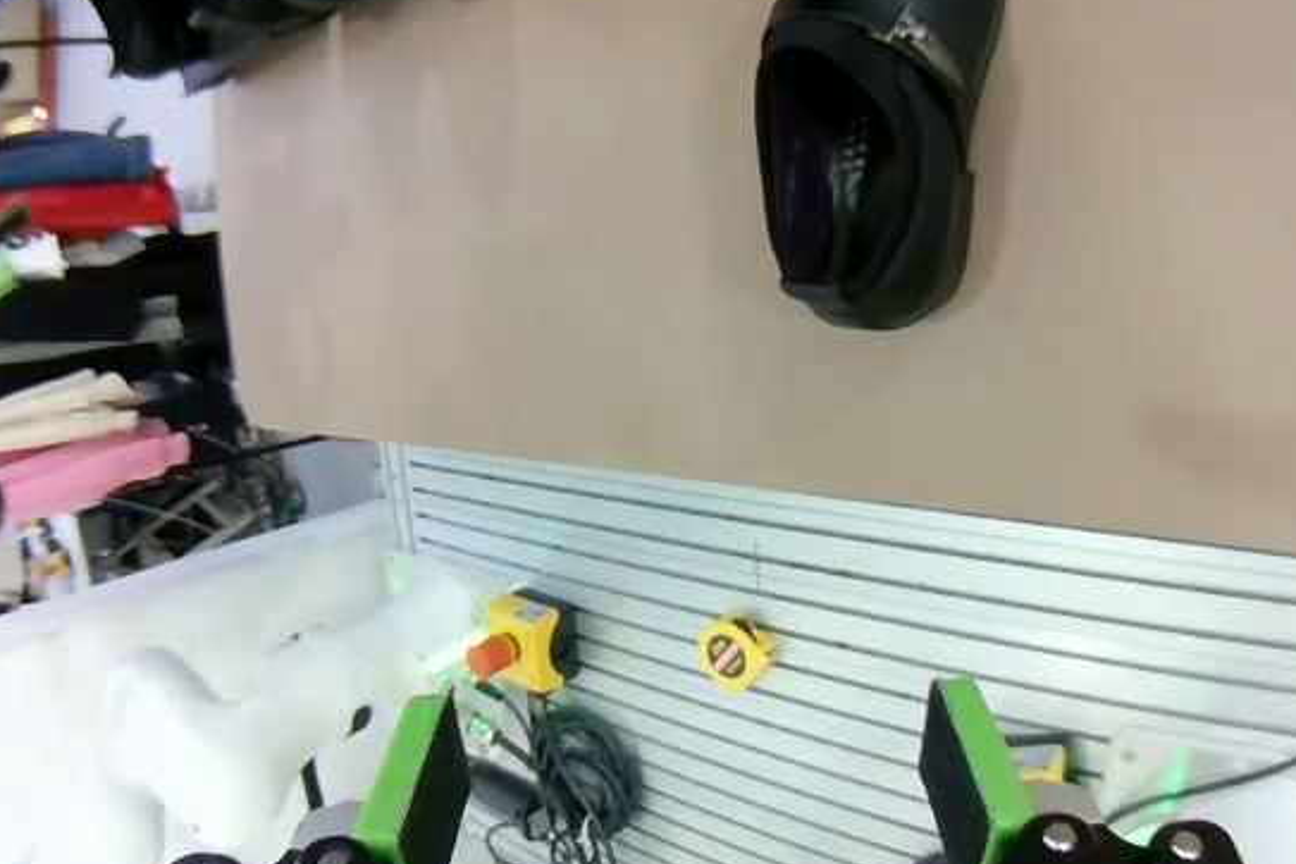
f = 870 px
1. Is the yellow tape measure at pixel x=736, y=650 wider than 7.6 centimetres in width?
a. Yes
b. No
b.
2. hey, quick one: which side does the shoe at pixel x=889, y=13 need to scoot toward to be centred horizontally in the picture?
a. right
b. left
b.
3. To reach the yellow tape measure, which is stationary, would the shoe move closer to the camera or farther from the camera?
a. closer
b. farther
b.
